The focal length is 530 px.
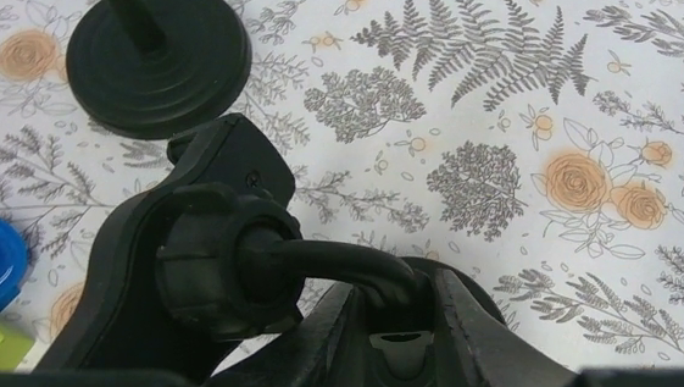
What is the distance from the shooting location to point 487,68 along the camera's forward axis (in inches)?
13.41

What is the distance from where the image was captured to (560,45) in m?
0.344

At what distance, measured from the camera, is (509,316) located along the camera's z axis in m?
0.280

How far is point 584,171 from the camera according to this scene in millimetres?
308

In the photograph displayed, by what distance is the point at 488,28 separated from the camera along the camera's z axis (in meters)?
0.353

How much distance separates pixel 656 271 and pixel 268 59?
0.893 ft

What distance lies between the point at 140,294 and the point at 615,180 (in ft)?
0.952

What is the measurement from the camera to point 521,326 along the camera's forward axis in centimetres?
27.7

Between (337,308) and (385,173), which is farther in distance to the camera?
(385,173)

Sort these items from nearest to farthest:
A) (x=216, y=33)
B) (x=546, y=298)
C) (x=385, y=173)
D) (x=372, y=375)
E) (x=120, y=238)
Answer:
(x=120, y=238) < (x=372, y=375) < (x=546, y=298) < (x=385, y=173) < (x=216, y=33)

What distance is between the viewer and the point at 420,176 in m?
0.315

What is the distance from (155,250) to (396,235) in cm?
21.2

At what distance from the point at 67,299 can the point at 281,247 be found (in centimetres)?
24.7

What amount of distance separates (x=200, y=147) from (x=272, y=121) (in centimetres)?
21.6

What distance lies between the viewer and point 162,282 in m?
0.101

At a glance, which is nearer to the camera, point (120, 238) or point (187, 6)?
point (120, 238)

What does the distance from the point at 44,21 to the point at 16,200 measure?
12.9cm

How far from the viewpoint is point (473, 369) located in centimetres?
7.8

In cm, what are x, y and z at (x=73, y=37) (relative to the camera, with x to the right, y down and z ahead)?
(-16.6, -9.7, 35.3)

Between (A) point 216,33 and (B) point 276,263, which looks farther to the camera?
(A) point 216,33

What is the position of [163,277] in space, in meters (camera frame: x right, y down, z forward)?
(-0.032, 0.016, 0.101)

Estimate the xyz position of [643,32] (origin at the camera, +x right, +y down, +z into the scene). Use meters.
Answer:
(0.206, -0.111, 0.343)

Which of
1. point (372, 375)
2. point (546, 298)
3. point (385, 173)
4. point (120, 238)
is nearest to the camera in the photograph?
point (120, 238)
